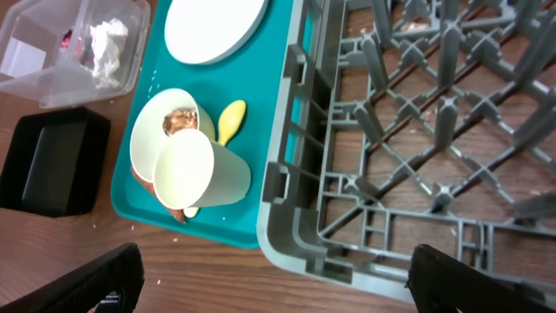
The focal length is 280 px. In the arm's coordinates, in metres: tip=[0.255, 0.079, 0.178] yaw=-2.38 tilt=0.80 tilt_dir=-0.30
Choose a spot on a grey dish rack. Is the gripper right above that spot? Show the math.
Grey dish rack: pixel (321, 261)
Going straight down, the gripper lands at: (364, 240)
Error right in the image ≈ -0.017 m
Error up in the image ≈ -0.012 m
Image right, in the arm's axes = (cos(yaw), sin(yaw)) = (cos(-2.38), sin(-2.38)) = (-0.724, -0.690)
Image up, in the arm's axes = (-sin(yaw), cos(yaw)) = (0.690, -0.724)
Move = error right × image right + error up × image up = -0.017 × (-0.724, -0.690) + (-0.012) × (0.690, -0.724) = (0.004, 0.020) m
New position = tip + move = (0.255, 0.079) + (0.004, 0.020) = (0.259, 0.099) m
Distance to move = √(0.004² + 0.020²) = 0.02040 m
Lined up (within 0.02 m)? 0.02040 ≥ 0.02, so no
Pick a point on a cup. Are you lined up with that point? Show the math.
Cup: pixel (201, 175)
Going straight down, the gripper lands at: (364, 240)
Error right in the image ≈ -0.129 m
Error up in the image ≈ 0.056 m
Image right, in the arm's axes = (cos(yaw), sin(yaw)) = (cos(-2.38), sin(-2.38)) = (-0.724, -0.690)
Image up, in the arm's axes = (-sin(yaw), cos(yaw)) = (0.690, -0.724)
Move = error right × image right + error up × image up = -0.129 × (-0.724, -0.690) + 0.056 × (0.690, -0.724) = (0.132, 0.048) m
New position = tip + move = (0.255, 0.079) + (0.132, 0.048) = (0.387, 0.127) m
Distance to move = √(0.132² + 0.048²) = 0.140 m
Lined up (within 0.02 m)? 0.140 ≥ 0.02, so no
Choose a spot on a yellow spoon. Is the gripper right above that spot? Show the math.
Yellow spoon: pixel (232, 116)
Going straight down, the gripper lands at: (364, 240)
Error right in the image ≈ -0.148 m
Error up in the image ≈ 0.143 m
Image right, in the arm's axes = (cos(yaw), sin(yaw)) = (cos(-2.38), sin(-2.38)) = (-0.724, -0.690)
Image up, in the arm's axes = (-sin(yaw), cos(yaw)) = (0.690, -0.724)
Move = error right × image right + error up × image up = -0.148 × (-0.724, -0.690) + 0.143 × (0.690, -0.724) = (0.206, -0.001) m
New position = tip + move = (0.255, 0.079) + (0.206, -0.001) = (0.461, 0.078) m
Distance to move = √(0.206² + (-0.001)²) = 0.206 m
Lined up (within 0.02 m)? 0.206 ≥ 0.02, so no
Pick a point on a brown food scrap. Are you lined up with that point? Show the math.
Brown food scrap: pixel (180, 120)
Going straight down, the gripper lands at: (364, 240)
Error right in the image ≈ -0.226 m
Error up in the image ≈ 0.147 m
Image right, in the arm's axes = (cos(yaw), sin(yaw)) = (cos(-2.38), sin(-2.38)) = (-0.724, -0.690)
Image up, in the arm's axes = (-sin(yaw), cos(yaw)) = (0.690, -0.724)
Move = error right × image right + error up × image up = -0.226 × (-0.724, -0.690) + 0.147 × (0.690, -0.724) = (0.265, 0.050) m
New position = tip + move = (0.255, 0.079) + (0.265, 0.050) = (0.520, 0.129) m
Distance to move = √(0.265² + 0.050²) = 0.270 m
Lined up (within 0.02 m)? 0.270 ≥ 0.02, so no
